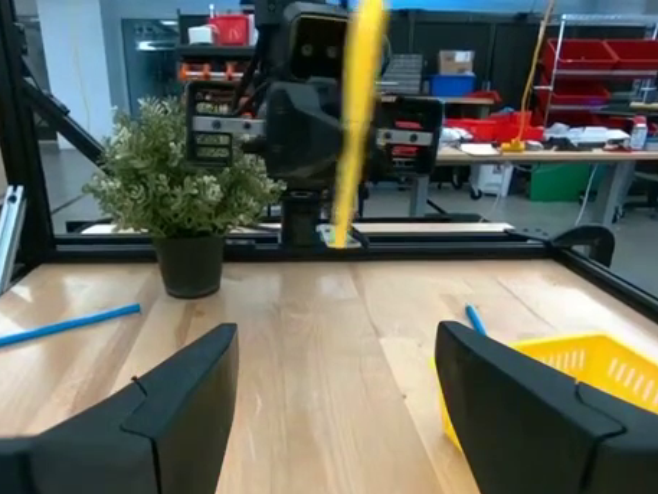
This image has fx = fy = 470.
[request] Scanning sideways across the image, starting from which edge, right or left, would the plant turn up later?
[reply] right
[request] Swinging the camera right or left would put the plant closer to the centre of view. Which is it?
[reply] left
